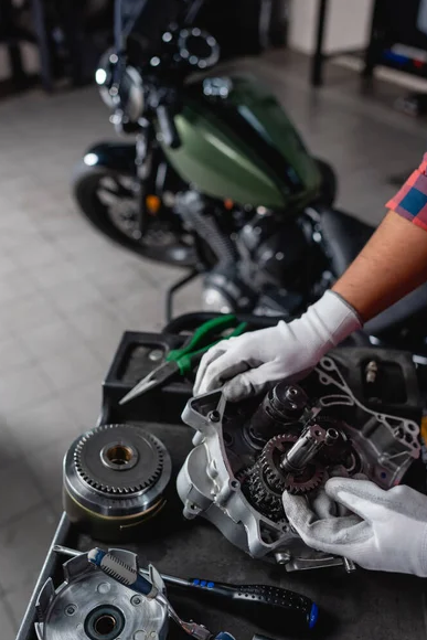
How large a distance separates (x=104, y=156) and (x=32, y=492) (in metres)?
1.13

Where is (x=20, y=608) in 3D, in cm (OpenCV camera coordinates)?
(-41, 62, 130)

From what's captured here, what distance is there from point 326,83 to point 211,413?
13.0 feet

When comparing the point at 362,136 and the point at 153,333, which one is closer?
the point at 153,333

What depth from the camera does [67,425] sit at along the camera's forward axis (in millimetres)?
1730

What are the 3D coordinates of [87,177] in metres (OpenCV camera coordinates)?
(-0.44, -0.50, 2.14)

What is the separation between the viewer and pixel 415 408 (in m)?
0.80

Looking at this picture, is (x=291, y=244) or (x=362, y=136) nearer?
(x=291, y=244)

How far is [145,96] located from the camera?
175 centimetres

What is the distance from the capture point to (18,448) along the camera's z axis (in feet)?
5.42

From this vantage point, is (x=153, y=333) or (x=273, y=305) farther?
(x=273, y=305)

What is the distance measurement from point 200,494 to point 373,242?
0.45m

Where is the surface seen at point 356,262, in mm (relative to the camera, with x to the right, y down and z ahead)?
(209, -85, 888)

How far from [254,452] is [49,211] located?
2236 millimetres

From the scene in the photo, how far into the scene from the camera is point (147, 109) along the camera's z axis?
1.78 metres

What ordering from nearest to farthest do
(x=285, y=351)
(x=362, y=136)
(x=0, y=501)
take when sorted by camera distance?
(x=285, y=351), (x=0, y=501), (x=362, y=136)

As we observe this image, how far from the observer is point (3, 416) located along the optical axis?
175 cm

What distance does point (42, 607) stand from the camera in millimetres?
583

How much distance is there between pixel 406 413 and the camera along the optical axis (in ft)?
2.61

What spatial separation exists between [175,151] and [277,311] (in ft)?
1.85

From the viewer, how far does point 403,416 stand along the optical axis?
2.61ft

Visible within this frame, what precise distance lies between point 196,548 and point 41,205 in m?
2.31

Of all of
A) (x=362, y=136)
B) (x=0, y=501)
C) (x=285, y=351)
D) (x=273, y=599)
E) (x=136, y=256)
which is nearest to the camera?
(x=273, y=599)
